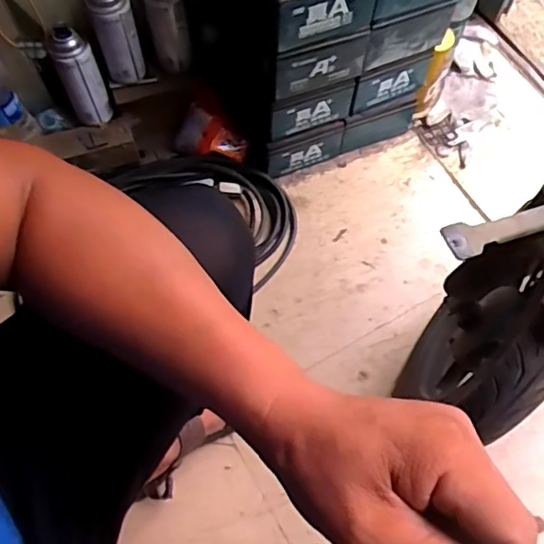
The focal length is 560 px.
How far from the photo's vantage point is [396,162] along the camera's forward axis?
1.090m

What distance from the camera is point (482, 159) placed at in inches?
43.14

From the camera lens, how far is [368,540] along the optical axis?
0.777 ft

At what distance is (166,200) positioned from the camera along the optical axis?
43.1cm

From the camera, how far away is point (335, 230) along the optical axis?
3.364 ft

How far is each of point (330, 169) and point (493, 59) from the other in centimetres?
48.6

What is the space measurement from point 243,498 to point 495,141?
0.833m

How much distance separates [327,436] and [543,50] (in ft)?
4.337

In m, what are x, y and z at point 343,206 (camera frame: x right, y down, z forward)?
(0.135, -0.124, 1.053)

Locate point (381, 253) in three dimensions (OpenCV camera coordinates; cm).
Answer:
(19.9, -3.4, 100.4)

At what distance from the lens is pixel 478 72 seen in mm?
1198

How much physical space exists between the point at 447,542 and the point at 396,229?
2.697 ft

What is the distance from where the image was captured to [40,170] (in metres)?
0.358

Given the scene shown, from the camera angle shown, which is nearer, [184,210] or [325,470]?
[325,470]

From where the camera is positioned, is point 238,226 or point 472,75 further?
point 472,75

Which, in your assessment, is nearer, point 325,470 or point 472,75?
point 325,470

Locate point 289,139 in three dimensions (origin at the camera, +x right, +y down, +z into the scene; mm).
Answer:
(30, -234, 986)

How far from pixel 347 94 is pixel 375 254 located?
282 mm

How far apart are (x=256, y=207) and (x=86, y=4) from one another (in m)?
0.425

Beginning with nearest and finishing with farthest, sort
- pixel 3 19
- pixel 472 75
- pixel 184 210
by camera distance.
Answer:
pixel 184 210 → pixel 3 19 → pixel 472 75

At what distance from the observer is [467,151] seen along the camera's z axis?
3.616 feet

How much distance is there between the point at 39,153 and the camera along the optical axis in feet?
1.202

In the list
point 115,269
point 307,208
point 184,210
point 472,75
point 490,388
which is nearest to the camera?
point 115,269
